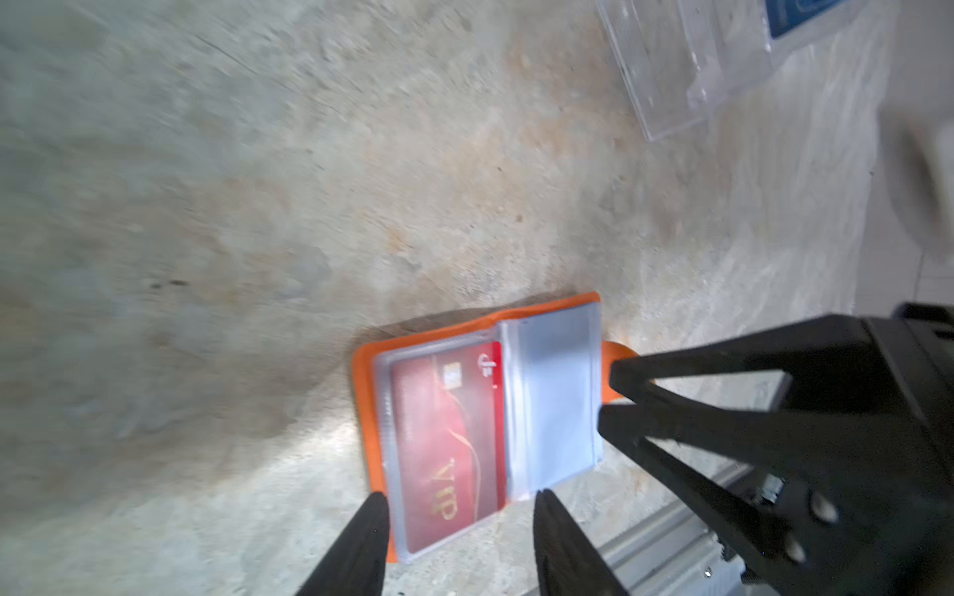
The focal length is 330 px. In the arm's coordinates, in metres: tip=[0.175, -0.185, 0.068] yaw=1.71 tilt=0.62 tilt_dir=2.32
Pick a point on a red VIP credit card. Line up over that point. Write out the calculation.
Red VIP credit card: pixel (445, 386)
Going straight down, the gripper lands at: (391, 432)
Offset right in the picture ~ 0.024 m
Offset up in the picture ~ 0.015 m
Picture right, in the arm's axes = (cos(yaw), sin(yaw)) = (cos(1.71), sin(1.71)) = (-0.139, 0.990)
Picture up, in the arm's axes = (-sin(yaw), cos(yaw)) = (-0.990, -0.139)
Move = offset right * picture right + offset up * picture up = 0.024 * (-0.139, 0.990) + 0.015 * (-0.990, -0.139) = (-0.018, 0.022) m
Target = tip + move = (0.175, -0.185) + (-0.018, 0.022) = (0.157, -0.163) m
Length of the move = sqrt((-0.018)**2 + 0.022**2) = 0.028 m
Lined up already (within 0.02 m)? 0.028 >= 0.02, so no
